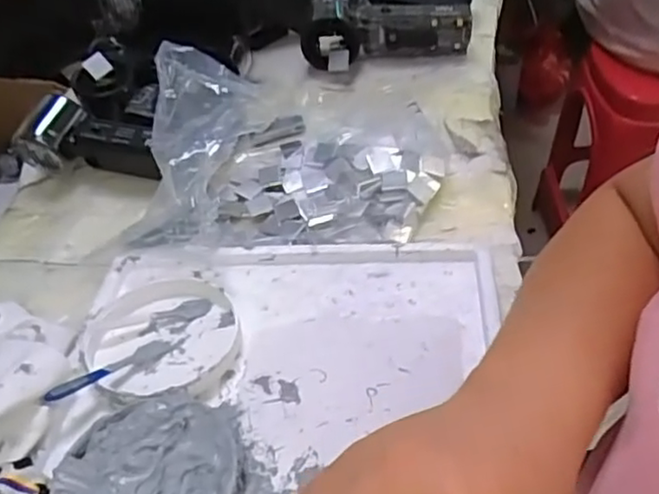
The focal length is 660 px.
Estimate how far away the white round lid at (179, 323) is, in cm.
43.7
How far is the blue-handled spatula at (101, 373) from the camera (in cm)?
41.3
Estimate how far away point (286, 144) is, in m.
0.472
